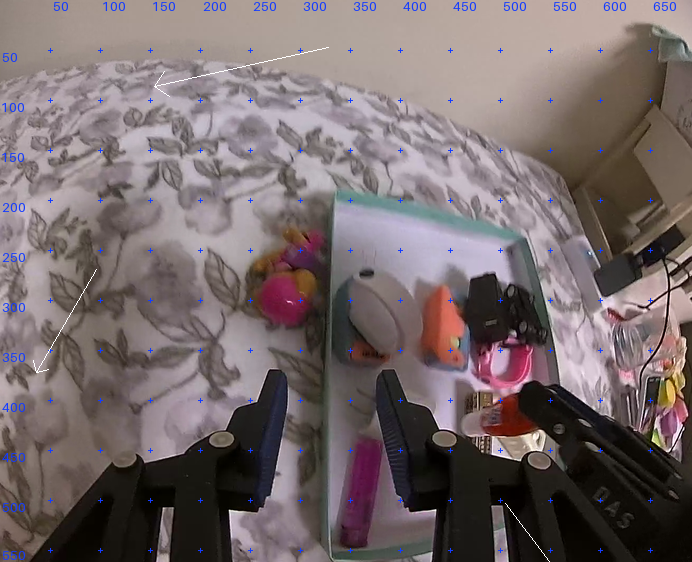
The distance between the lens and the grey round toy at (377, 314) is twenty-one centimetres.
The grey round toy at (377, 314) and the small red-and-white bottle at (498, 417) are ten centimetres apart.
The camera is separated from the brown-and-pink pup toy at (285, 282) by twenty-two centimetres.
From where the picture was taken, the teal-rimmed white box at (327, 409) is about twenty centimetres away.
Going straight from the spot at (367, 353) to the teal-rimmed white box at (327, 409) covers five centimetres.
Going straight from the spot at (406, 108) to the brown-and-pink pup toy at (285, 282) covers thirty-seven centimetres.
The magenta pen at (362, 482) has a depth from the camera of nineteen centimetres.
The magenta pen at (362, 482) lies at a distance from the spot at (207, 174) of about thirty centimetres.
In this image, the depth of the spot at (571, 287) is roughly thirty-eight centimetres.
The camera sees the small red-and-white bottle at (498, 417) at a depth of seventeen centimetres.
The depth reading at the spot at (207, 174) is twenty-nine centimetres.
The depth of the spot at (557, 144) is forty-nine centimetres.
